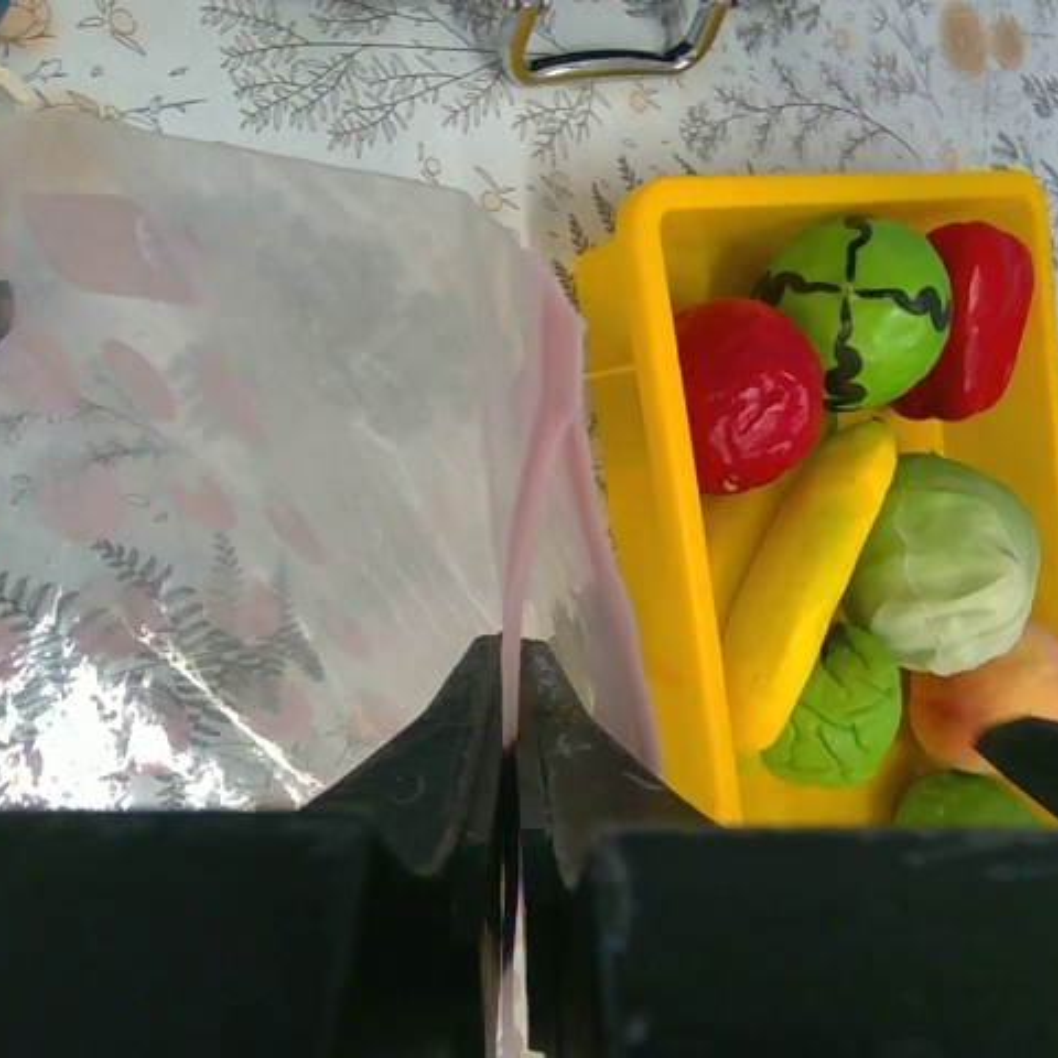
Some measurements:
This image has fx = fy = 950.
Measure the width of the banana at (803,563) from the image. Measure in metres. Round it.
Somewhere near 0.04 m.
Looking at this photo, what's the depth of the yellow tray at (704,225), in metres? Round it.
Roughly 0.37 m from the viewpoint.
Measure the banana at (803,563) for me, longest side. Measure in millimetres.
It comes to about 139 mm.
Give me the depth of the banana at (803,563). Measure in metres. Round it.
About 0.36 m from the camera.
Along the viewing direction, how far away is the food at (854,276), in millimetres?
365 mm.
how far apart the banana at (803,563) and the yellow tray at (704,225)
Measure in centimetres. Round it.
My estimate is 14 cm.
